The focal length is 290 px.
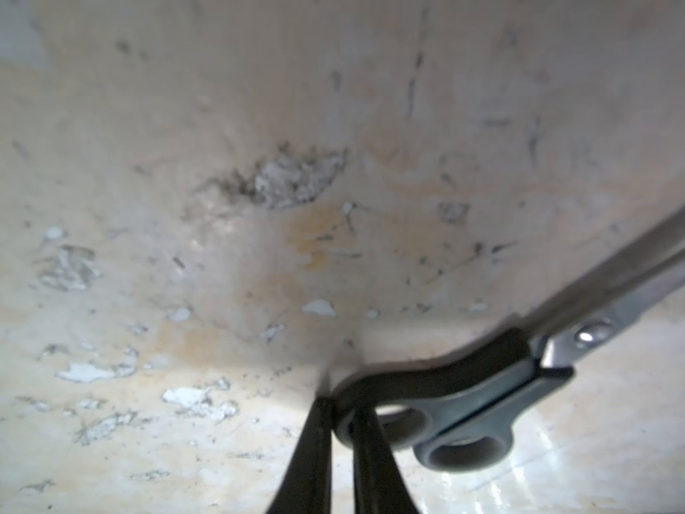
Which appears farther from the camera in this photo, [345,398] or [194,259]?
[345,398]

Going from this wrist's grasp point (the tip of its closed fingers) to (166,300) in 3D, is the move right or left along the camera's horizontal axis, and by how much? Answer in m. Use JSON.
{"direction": "left", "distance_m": 0.039}

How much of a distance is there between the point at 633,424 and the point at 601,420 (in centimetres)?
1.3

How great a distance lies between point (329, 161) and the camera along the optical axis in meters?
0.050

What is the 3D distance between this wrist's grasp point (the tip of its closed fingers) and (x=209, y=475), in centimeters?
7.7

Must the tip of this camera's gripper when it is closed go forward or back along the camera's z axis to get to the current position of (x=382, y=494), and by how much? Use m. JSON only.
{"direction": "back", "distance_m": 0.036}

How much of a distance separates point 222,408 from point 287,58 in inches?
3.82

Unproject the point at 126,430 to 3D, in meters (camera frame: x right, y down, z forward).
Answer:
(-0.078, 0.058, 0.102)

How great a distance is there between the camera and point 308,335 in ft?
0.249

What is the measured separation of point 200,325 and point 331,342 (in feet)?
0.112

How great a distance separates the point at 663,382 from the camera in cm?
9.5

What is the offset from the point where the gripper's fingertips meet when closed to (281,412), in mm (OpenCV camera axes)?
(-18, 0, 2)

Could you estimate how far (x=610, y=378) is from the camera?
92mm

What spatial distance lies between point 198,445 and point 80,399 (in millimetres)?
43

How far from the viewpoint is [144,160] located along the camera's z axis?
0.049 m

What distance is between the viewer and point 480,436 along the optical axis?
0.314 feet

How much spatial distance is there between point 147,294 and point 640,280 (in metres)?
0.111

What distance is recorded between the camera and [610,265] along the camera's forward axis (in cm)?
6.5

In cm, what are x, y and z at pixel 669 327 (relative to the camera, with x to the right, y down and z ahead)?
(8.6, 1.8, 7.9)

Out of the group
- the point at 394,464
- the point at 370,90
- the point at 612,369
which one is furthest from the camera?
the point at 612,369

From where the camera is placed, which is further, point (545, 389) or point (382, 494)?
point (545, 389)

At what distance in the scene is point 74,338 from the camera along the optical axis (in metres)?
0.073

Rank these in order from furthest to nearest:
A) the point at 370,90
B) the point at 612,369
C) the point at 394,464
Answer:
the point at 612,369 > the point at 394,464 > the point at 370,90

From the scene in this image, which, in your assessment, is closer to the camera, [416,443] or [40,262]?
[40,262]

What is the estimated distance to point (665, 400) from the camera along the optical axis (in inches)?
3.99

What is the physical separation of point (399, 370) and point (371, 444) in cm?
2.0

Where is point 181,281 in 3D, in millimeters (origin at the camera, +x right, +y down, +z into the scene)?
(-36, 5, 64)
